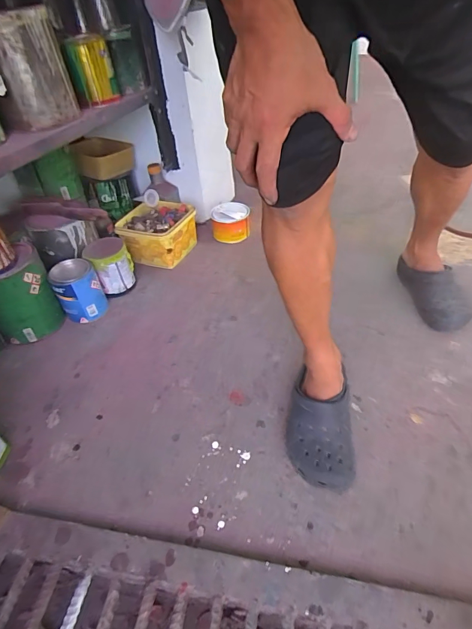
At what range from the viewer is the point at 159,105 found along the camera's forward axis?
3.550ft

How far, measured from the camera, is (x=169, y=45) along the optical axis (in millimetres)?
1002

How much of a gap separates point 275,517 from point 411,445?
270 mm

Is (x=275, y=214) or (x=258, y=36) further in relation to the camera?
(x=275, y=214)

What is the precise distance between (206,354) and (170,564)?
0.422m

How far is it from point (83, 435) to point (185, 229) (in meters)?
0.632

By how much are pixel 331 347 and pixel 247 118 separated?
0.400 meters

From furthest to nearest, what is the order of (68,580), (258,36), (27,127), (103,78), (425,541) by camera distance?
(103,78) > (27,127) > (68,580) > (425,541) > (258,36)

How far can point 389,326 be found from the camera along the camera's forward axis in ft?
2.812

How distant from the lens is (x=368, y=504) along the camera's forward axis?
2.022 feet

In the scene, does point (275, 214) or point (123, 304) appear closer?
point (275, 214)

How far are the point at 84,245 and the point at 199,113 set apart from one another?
0.511m

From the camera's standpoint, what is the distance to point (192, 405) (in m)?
0.784

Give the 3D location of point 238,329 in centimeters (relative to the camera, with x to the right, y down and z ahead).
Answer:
(0.5, 3.6, 93.4)

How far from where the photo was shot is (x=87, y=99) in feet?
3.032

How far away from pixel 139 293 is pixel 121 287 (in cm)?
4.9

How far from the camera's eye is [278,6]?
1.102 ft

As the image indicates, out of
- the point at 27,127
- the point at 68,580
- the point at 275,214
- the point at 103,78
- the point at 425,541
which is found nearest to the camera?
the point at 275,214

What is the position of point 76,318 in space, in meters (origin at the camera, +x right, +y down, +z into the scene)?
(-0.419, 0.010, 1.007)

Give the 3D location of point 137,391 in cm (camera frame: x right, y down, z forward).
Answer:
(-21.1, 16.5, 82.1)

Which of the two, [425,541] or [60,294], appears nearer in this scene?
[425,541]

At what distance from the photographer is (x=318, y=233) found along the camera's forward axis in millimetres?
524

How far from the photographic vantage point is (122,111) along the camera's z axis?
1002 mm
